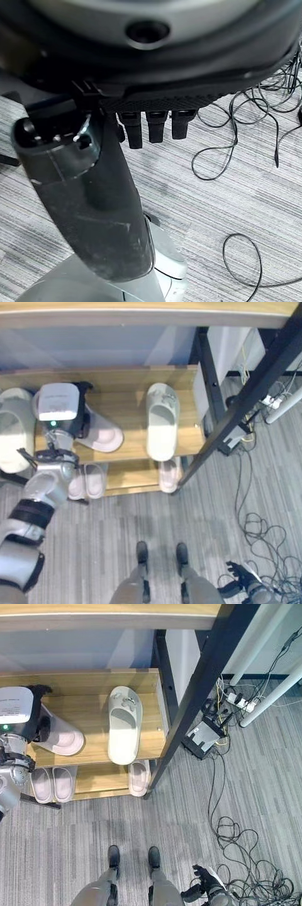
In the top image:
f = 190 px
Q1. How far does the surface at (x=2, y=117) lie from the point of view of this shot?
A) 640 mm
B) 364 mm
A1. A

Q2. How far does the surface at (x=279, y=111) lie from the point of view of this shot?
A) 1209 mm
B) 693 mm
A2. B

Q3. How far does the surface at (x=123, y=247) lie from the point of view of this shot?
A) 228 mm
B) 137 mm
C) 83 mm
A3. C

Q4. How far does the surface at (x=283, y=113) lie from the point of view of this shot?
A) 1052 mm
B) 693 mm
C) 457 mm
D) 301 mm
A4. B

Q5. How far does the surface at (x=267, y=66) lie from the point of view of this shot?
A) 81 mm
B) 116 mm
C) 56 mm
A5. C

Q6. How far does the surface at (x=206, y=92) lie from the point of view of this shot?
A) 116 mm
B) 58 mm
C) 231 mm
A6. B

